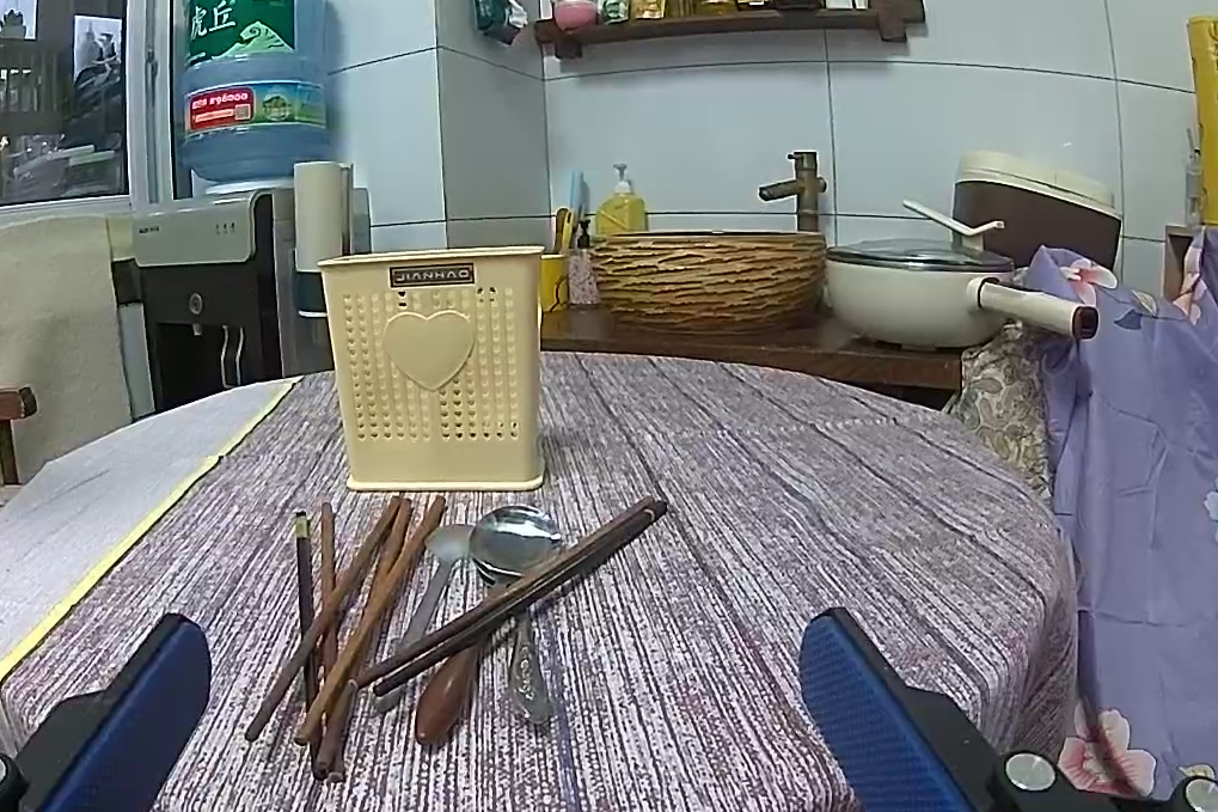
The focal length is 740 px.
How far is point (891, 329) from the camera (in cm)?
86.3
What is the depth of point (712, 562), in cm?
36.6
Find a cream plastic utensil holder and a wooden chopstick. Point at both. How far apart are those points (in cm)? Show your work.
Cream plastic utensil holder: at (432, 334), depth ≈ 46.0 cm
Wooden chopstick: at (432, 518), depth ≈ 43.2 cm
Difference in the image plane ≈ 11.2 cm
Depth difference = 46.0 - 43.2 = 2.8 cm
Distance = √(difference in the image plane² + depth difference²) = √(11.2² + 2.8²) = 11.5 cm
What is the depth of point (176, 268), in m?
1.115
